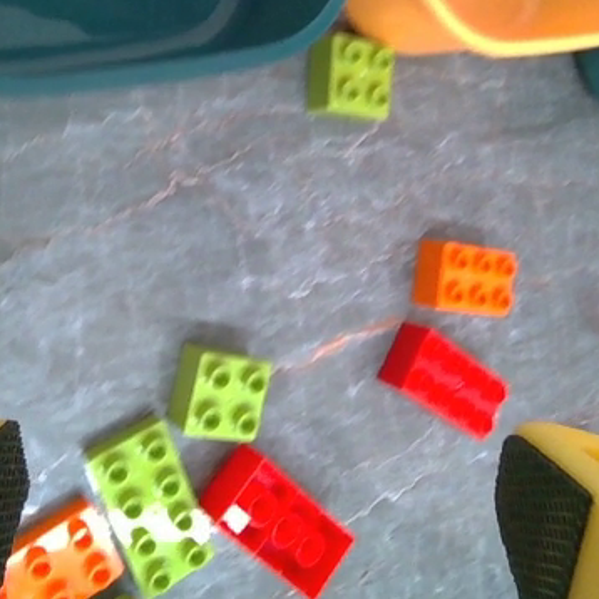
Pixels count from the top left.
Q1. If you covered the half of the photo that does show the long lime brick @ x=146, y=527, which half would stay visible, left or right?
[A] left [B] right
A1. B

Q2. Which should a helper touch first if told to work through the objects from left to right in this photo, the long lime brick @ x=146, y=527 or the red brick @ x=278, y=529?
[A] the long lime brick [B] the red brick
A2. A

